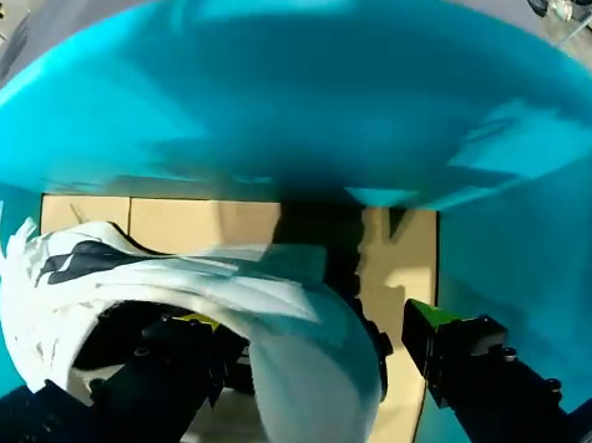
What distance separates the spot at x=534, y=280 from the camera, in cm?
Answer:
6.3 centimeters or so.
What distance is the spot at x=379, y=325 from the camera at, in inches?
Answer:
I'd estimate 5.8 inches.
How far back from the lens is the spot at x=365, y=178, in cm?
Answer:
That's 10.0 centimeters.
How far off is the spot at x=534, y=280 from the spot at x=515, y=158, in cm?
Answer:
4.5 centimeters or so.
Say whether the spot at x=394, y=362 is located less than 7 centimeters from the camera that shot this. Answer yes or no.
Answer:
no
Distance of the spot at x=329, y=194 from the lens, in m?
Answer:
That's 0.130 meters.
